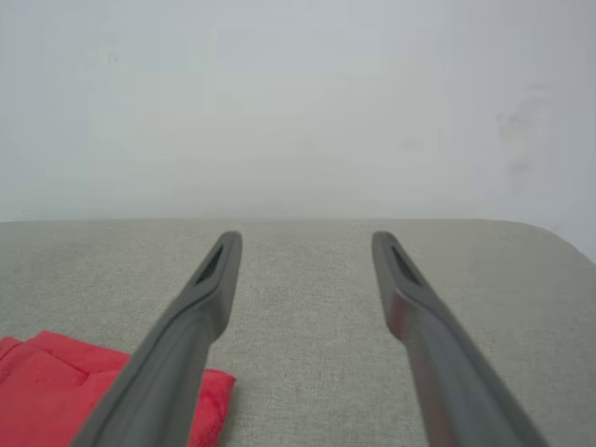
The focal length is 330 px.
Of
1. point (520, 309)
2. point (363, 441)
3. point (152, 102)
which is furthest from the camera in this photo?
point (152, 102)

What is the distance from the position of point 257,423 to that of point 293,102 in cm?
51.9

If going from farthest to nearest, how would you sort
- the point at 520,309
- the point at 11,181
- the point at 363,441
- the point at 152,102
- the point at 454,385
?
the point at 11,181 > the point at 152,102 > the point at 520,309 > the point at 363,441 > the point at 454,385

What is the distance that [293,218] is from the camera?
0.720 metres

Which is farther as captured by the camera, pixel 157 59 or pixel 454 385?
pixel 157 59

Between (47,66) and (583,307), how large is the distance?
0.923 metres

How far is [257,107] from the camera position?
2.010 feet

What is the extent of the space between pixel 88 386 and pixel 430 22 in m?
0.652

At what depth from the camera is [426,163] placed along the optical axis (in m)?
0.631

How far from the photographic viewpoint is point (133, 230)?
0.524 m

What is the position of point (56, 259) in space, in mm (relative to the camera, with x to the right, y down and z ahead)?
(-334, 50, 449)

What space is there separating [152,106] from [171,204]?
21.1 cm

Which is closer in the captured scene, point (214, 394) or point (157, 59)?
point (214, 394)

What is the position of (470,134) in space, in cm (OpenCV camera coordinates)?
(31.9, -16.5, 59.5)

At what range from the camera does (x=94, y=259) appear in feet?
1.447

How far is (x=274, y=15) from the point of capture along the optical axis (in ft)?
1.761

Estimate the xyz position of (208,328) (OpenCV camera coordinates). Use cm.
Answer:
(-2.2, 2.6, 8.0)

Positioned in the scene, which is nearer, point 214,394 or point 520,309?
point 214,394

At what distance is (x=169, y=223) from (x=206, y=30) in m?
0.338

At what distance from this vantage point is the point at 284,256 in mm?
422

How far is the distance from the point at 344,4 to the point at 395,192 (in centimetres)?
34.8

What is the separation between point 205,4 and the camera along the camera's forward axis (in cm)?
54.1

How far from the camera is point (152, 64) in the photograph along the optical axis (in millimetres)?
596
